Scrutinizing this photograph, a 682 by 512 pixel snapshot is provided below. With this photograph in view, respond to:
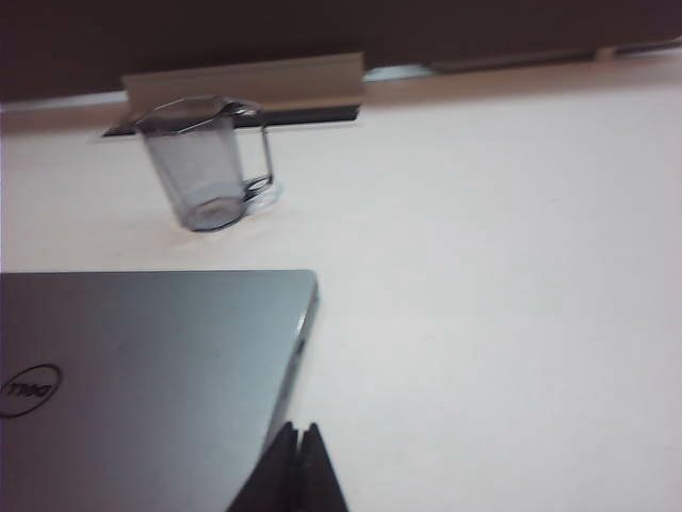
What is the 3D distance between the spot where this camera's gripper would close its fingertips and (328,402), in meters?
0.201

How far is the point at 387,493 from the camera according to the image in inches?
9.57

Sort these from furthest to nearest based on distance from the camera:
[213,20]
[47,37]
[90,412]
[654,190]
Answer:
1. [47,37]
2. [213,20]
3. [654,190]
4. [90,412]

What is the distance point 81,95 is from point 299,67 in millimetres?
398

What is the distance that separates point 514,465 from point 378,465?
0.068 m

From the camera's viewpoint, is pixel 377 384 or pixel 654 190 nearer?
pixel 377 384

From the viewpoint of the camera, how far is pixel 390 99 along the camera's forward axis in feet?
2.153

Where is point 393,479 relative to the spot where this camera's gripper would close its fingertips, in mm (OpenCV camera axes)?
(33, 77, 152)

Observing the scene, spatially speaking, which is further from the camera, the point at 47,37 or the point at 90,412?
the point at 47,37

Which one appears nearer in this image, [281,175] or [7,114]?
[281,175]

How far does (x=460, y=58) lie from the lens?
0.663 m

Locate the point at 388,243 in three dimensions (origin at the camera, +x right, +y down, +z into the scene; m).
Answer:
(0.035, -0.009, 0.404)

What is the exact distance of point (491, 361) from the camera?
297 mm

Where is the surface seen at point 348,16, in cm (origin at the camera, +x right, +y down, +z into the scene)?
(0.2, -31.8, 65.2)

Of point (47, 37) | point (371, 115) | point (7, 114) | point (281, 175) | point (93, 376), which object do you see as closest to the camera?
point (93, 376)

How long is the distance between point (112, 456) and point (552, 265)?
30.8cm

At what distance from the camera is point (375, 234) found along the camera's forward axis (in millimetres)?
418

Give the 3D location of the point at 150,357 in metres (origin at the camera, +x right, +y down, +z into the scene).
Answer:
(-0.126, 0.066, 0.312)

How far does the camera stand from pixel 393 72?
2.372ft

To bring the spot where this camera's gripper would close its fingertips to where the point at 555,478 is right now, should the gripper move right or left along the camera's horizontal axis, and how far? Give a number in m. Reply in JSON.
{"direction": "right", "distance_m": 0.110}

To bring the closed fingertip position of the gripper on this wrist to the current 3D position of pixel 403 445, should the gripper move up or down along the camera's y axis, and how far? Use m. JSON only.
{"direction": "down", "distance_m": 0.066}

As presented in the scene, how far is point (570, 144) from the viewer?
49.0 centimetres

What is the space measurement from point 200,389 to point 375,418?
0.104 m

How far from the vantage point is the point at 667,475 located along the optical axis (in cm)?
23.0

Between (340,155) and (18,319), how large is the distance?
34.1cm

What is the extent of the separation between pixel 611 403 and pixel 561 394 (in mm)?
25

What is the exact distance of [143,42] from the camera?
72.8 cm
